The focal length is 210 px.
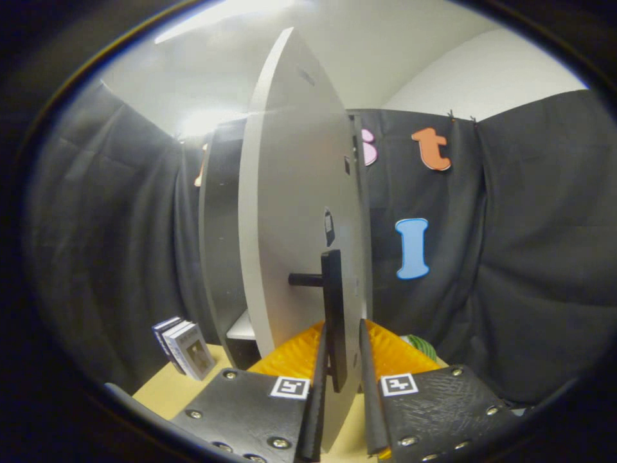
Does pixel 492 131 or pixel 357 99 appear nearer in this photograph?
pixel 492 131

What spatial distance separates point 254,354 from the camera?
579 millimetres

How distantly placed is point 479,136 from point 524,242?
701mm

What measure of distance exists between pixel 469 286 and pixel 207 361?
1.266m

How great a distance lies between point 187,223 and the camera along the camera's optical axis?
980 millimetres

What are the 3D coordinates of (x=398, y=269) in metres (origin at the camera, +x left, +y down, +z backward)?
(-0.400, 0.194, -0.867)

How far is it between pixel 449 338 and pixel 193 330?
49.64 inches

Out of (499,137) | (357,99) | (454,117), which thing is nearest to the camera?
(499,137)

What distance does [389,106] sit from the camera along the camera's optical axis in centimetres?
195.7

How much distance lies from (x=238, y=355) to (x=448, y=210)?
1.049m

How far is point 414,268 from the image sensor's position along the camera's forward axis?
2.791ft

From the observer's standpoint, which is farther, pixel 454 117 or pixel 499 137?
pixel 454 117

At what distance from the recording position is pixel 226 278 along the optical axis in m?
0.519

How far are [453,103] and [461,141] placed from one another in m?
0.544

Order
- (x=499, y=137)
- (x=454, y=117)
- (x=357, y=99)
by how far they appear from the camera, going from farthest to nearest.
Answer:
1. (x=357, y=99)
2. (x=454, y=117)
3. (x=499, y=137)

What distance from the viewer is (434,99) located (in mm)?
1122

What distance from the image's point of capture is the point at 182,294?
93.8 cm

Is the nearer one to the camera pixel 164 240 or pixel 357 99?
pixel 164 240

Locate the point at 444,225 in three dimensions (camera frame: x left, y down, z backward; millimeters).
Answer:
(-616, -39, -821)

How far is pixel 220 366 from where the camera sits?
640 mm

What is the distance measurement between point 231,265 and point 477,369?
4.515ft

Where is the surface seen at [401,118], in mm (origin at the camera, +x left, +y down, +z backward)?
(-439, -674, -854)

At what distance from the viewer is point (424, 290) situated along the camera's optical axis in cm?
84.1
